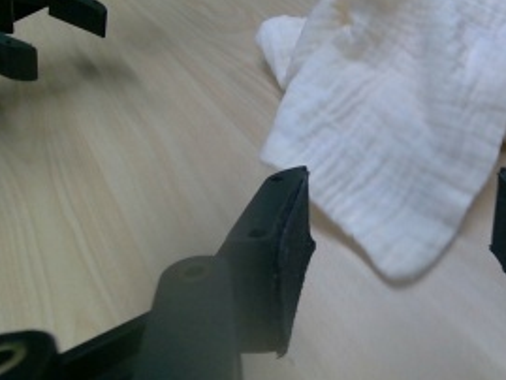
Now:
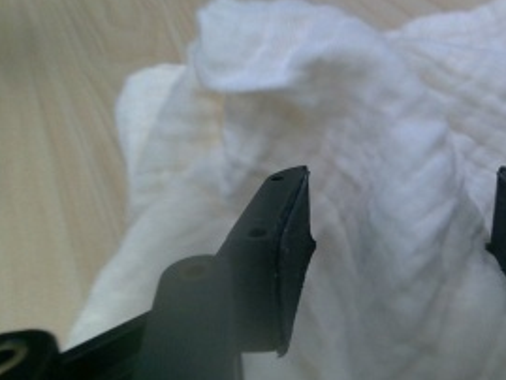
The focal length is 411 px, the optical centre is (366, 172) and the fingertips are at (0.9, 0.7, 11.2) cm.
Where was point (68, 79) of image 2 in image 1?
[194, 46]
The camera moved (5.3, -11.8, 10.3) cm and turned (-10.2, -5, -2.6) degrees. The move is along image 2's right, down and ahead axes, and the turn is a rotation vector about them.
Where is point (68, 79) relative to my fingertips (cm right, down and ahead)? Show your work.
Same point in image 1: (194, 46)
Lens distortion: small
Without the rotation = (194, 46) rotated by (10.2, 5, 2.6) degrees = (231, -41)
Parallax in x = 231 − 68 = 163 px
Pixels from centre = 231 − 366 = -135 px
Depth = (focal length × move right − pixels from centre × move ahead) ÷ parallax = (411 × 5.3 − (-135) × 10.3) ÷ 163 = (2178.3 − (-1390.5)) ÷ 163 = 3568.8 ÷ 163 = 21.9 cm
Right of the camera ≈ -16.1 cm
Down from the camera ≈ -5.0 cm
From the fingertips = (right, down, depth) − fingertips = (-16.1, -5.0, 21.9) − (0.9, 0.7, 11.2) = (-17.0, -5.7, 10.7) cm
If I closed now, would that point be between the fingertips? no
